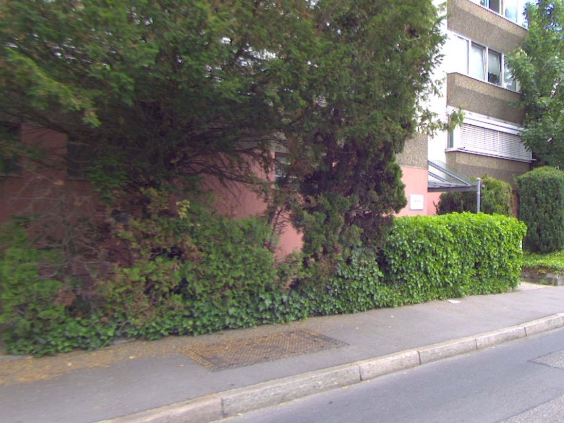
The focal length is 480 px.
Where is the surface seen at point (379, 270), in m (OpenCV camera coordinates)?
(1.53, 0.90, 7.41)

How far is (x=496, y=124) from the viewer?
57.2 ft

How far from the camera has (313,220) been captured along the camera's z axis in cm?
671

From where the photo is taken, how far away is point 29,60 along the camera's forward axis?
3.59 m

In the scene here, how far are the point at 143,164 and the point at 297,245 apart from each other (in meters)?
2.19

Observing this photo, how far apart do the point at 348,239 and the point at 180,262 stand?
8.89 ft

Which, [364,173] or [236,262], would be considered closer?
[236,262]

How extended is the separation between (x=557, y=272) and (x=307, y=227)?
774 centimetres

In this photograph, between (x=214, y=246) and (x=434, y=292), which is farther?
(x=434, y=292)

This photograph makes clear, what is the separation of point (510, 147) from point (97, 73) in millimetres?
17775

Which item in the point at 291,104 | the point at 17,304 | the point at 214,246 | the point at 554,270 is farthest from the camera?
the point at 554,270

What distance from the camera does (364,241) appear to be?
25.7ft

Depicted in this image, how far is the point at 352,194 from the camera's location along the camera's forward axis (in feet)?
23.6

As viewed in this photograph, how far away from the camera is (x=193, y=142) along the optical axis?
6404mm

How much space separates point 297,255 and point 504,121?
1454 cm

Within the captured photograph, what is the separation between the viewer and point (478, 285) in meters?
9.02

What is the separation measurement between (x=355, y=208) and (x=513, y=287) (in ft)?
14.6

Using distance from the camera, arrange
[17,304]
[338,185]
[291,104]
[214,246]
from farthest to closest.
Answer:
1. [338,185]
2. [214,246]
3. [17,304]
4. [291,104]

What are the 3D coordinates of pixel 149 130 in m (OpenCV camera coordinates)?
(-1.61, -0.97, 6.30)

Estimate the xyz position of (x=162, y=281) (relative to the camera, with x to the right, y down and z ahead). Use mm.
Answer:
(-1309, 757, 5600)

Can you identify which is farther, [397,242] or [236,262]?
[397,242]

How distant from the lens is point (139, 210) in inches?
221

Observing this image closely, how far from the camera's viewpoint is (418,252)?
818 centimetres
